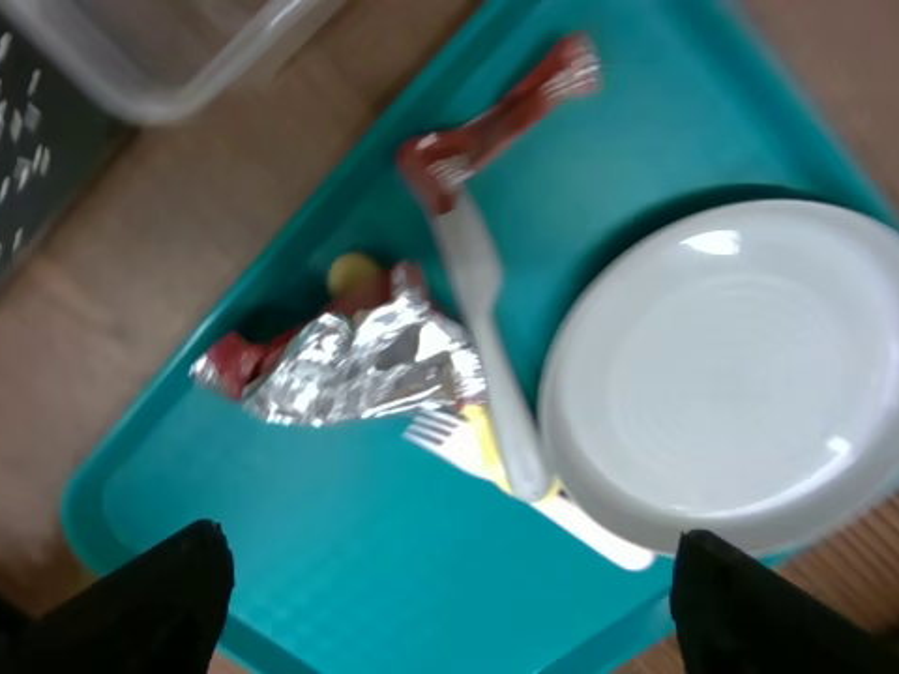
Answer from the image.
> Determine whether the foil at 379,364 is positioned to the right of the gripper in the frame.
no
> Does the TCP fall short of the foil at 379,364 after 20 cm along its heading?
no
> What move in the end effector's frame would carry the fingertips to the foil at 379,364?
left: 2.8 cm, then down: 4.0 cm, then forward: 13.6 cm
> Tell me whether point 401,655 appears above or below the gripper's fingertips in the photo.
below
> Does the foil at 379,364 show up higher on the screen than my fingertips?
yes
